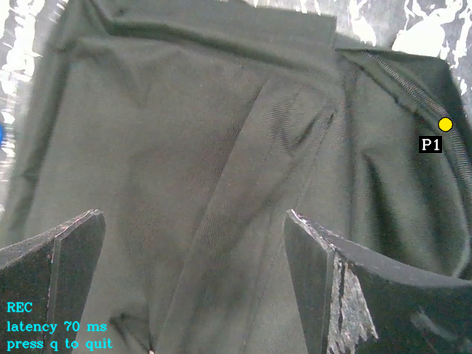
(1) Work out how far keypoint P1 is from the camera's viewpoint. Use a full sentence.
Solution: Keypoint P1 has a depth from the camera of 22.5 cm.
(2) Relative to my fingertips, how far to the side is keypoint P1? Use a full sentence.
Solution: For the fingers to line up with keypoint P1, the hand should shift 17.8 cm to the right.
